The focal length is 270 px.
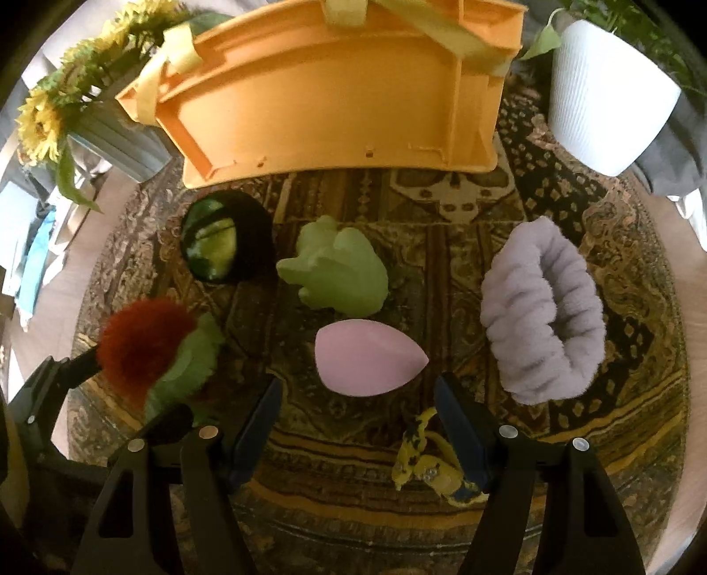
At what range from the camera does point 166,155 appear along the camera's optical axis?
10.59 inches

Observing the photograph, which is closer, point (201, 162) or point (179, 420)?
point (179, 420)

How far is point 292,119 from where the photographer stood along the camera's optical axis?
16.4 centimetres

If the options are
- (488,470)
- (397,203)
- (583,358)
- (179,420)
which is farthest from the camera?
(397,203)

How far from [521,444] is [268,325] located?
0.150 metres

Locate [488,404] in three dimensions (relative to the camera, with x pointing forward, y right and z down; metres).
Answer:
(0.131, 0.072, 0.055)

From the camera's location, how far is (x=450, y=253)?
165 millimetres

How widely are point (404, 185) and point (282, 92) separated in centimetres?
11.4

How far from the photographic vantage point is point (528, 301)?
0.096 m

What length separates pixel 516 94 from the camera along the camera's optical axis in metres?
0.223

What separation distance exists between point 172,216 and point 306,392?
8.97 inches

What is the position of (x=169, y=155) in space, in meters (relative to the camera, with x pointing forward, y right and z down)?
(0.274, -0.265, -0.210)

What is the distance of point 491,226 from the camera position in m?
0.168

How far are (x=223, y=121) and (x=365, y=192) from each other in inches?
5.16

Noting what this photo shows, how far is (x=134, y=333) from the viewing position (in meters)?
0.112

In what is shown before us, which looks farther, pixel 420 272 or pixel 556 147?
pixel 556 147

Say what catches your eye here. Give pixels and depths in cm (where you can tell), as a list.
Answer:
- pink egg-shaped sponge (367, 358): 12.0 cm
- orange crate (336, 102): 14.7 cm
- pale green squishy toy (338, 270): 12.5 cm
- green marbled ball (212, 250): 13.7 cm
- lilac fluffy band (544, 310)
- white plant pot (606, 93)

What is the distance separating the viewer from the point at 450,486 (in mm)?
98
